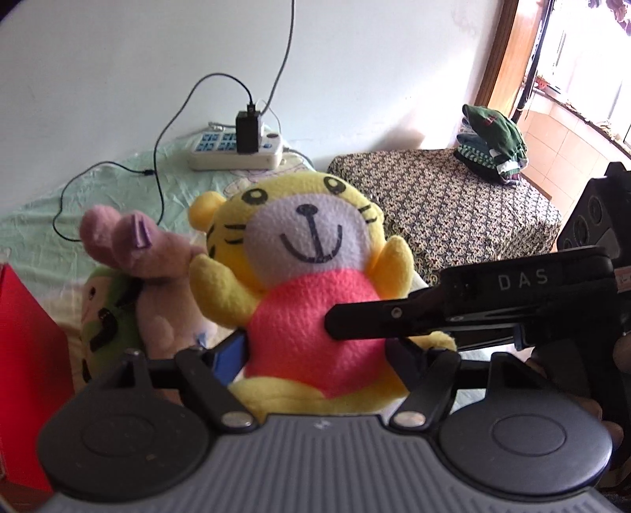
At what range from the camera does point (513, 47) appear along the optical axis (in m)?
0.745

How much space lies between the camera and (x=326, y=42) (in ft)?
1.797

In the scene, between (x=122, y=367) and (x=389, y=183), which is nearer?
(x=122, y=367)

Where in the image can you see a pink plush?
(157, 284)

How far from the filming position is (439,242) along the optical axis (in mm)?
596

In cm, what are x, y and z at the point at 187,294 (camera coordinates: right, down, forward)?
(-10.8, 2.6, 21.2)

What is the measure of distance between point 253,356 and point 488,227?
715mm

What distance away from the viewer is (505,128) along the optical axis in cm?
75.5

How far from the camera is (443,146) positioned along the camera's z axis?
1083mm

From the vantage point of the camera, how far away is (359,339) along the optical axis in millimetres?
118

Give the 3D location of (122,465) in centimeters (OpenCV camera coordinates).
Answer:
(-4.1, 4.1, 3.7)

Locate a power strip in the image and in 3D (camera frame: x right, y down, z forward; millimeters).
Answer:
(236,154), at (-145, -176, 444)

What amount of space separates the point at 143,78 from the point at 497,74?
1177 millimetres

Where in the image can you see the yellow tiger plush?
(311, 276)

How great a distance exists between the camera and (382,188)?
27.68 inches

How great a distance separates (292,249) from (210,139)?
17.56 inches

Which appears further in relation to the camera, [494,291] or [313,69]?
[313,69]

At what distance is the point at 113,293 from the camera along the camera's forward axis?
0.676ft

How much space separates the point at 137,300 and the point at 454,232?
625mm

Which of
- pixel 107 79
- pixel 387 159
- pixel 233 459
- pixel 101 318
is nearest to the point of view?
pixel 233 459
